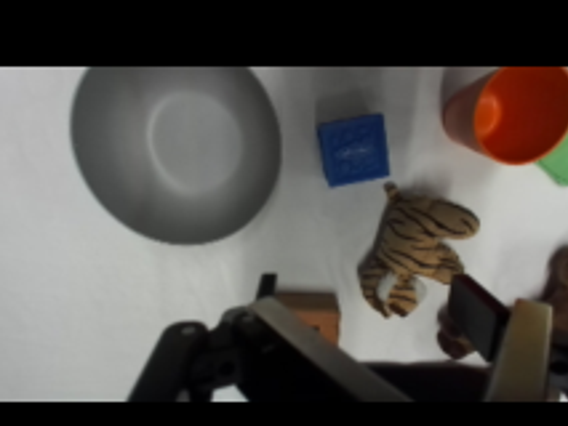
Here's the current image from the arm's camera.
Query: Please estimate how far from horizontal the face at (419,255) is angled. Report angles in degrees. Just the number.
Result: 9
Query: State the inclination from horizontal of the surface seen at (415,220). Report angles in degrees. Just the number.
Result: 52
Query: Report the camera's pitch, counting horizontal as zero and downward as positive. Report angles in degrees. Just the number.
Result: 76
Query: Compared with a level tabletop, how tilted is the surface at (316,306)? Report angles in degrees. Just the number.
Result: 87
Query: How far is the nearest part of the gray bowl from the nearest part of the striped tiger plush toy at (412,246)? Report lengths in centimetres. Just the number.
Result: 11.8
